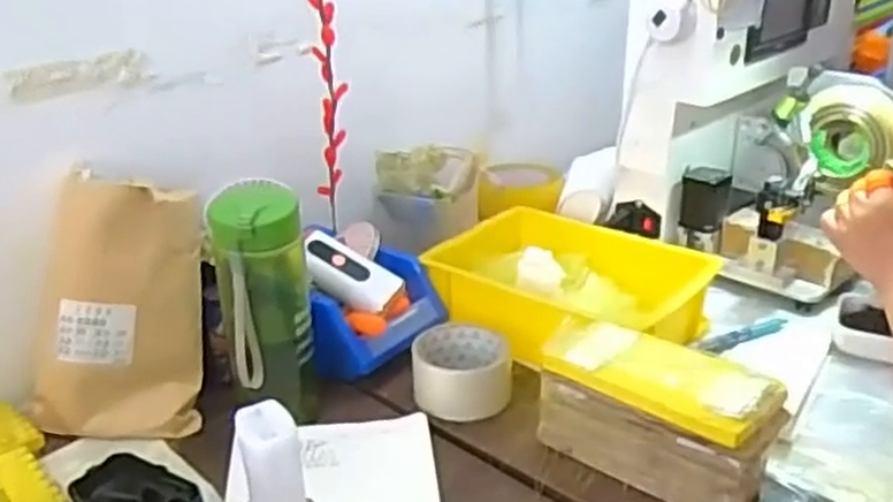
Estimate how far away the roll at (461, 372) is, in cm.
75.3
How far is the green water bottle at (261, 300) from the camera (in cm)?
68.6
